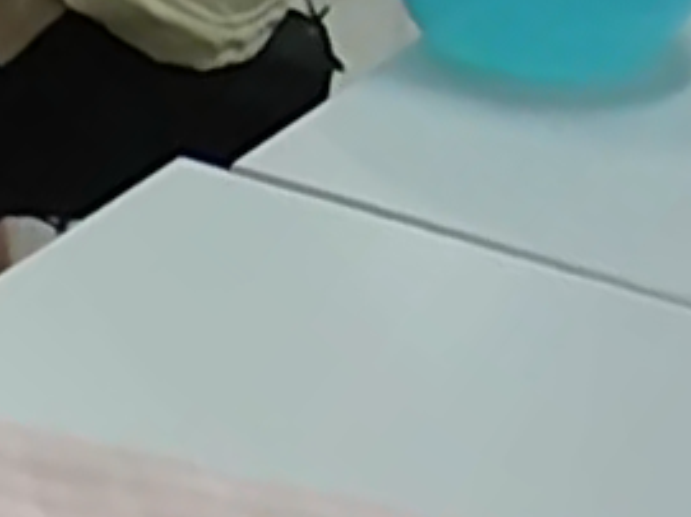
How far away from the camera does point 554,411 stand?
76.5 cm

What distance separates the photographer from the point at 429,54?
3.498 feet

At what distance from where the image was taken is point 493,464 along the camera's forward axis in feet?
2.562

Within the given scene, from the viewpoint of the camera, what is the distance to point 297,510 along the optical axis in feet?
1.714

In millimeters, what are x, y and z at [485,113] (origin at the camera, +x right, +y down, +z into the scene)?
(98, -101, 1046)

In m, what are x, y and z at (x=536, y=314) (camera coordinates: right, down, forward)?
(0.096, 0.028, 0.758)

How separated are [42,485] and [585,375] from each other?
31.8 cm

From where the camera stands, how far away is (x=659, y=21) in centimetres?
99.6

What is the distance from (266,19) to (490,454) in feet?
2.639

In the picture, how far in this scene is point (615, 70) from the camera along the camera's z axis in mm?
1017

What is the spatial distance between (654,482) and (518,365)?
0.293 ft

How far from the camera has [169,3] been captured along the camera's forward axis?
4.398 ft

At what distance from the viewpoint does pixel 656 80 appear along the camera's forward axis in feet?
3.396

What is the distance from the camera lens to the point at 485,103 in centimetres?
104.3

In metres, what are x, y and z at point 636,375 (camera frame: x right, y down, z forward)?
(0.144, 0.058, 0.751)
